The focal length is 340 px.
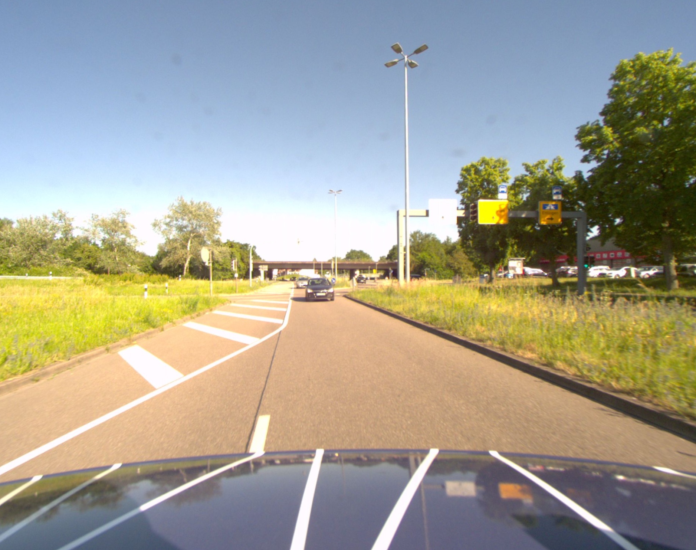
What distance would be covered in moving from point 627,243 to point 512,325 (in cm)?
3342

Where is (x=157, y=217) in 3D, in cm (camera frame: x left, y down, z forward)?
(3822, -1140, 6421)

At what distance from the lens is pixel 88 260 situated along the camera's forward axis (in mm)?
60325

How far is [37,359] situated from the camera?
5.63 m

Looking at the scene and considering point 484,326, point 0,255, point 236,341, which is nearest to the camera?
point 484,326

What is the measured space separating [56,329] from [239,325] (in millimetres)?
5186

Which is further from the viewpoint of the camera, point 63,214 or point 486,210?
point 63,214

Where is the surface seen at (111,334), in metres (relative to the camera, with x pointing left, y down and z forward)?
(6.19, 1.54, 8.22)

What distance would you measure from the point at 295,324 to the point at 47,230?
50588 mm

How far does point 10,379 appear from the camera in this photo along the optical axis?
15.3 ft

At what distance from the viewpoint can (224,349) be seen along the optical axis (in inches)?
306

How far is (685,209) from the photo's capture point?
2168 centimetres

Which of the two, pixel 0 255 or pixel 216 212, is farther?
pixel 216 212

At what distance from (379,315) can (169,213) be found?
6348 cm

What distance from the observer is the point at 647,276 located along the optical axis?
36.3m

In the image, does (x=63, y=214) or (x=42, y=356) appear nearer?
(x=42, y=356)

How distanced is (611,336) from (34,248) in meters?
58.8

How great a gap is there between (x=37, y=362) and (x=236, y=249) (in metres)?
74.9

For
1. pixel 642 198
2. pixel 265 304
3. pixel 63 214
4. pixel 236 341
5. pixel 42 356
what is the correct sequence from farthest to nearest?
pixel 63 214, pixel 642 198, pixel 265 304, pixel 236 341, pixel 42 356

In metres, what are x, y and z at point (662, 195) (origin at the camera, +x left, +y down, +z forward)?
(-19.01, -4.80, 22.50)

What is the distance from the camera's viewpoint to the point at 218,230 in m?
62.0

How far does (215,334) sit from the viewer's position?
31.8ft

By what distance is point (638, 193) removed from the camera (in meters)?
22.8
